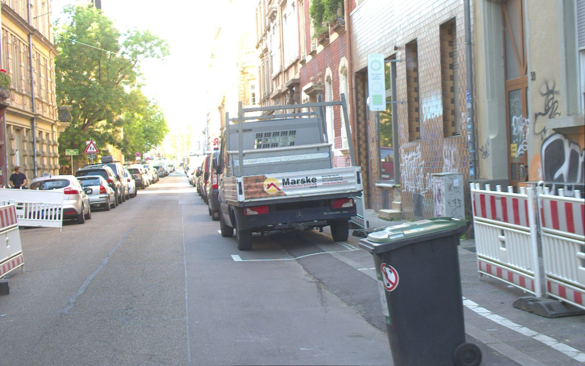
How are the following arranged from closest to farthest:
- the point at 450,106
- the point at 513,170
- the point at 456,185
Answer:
the point at 513,170 → the point at 456,185 → the point at 450,106

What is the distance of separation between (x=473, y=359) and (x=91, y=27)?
69.0 meters

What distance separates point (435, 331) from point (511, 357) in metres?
0.65

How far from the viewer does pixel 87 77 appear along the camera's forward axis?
71995mm

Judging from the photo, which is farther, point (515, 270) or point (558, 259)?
point (515, 270)

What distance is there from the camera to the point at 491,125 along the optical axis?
16.4m

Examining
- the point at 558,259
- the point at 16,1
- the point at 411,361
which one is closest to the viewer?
the point at 411,361

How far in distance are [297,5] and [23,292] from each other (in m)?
32.8

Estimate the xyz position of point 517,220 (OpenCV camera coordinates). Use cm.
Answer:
(220, 39, 1012)

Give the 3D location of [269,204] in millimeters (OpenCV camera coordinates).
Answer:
(-351, 409, 17275)

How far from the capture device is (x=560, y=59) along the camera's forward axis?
13085 millimetres

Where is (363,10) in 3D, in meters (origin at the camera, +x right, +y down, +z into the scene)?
(1.93, -4.46, 27.78)

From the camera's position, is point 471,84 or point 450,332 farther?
point 471,84

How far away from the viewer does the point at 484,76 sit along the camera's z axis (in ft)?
54.2

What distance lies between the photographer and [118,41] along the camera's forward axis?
72952mm

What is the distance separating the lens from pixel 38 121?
50562 millimetres

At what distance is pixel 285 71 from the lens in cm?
4988

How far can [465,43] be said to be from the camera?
60.1ft

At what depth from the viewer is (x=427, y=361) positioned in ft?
23.7

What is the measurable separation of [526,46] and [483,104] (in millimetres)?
1487

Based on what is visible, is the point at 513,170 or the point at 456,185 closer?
the point at 513,170

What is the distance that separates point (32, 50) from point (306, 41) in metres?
14.9

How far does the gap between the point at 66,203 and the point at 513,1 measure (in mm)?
16904
